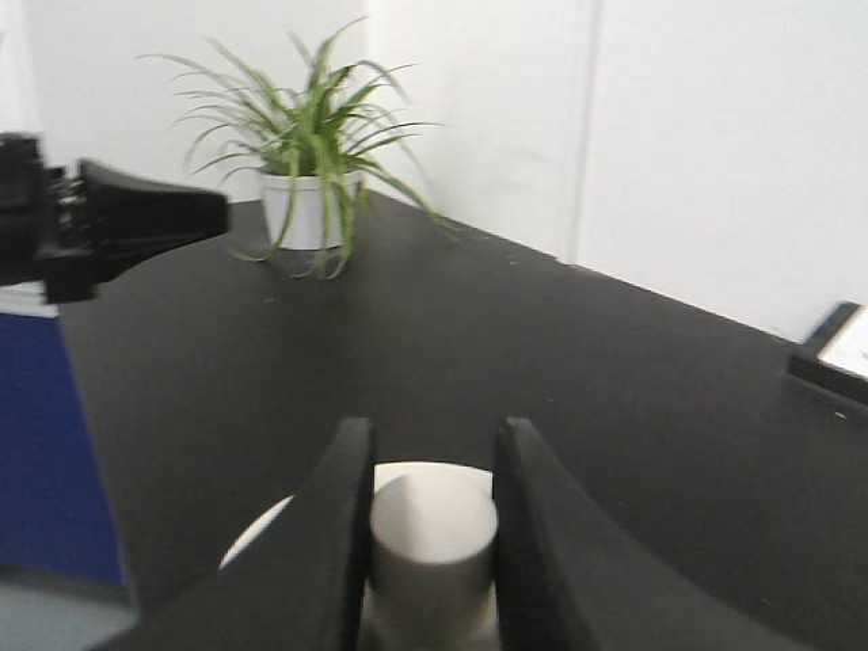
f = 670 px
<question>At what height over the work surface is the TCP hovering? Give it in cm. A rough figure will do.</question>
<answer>27</answer>
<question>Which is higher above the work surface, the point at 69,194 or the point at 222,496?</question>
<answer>point at 69,194</answer>
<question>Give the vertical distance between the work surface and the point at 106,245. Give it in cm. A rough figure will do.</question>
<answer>25</answer>
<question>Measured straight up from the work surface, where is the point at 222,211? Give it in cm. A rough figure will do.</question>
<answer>25</answer>
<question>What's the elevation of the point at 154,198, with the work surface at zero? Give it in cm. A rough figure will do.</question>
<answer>27</answer>
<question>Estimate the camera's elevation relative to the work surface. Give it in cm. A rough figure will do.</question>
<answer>34</answer>
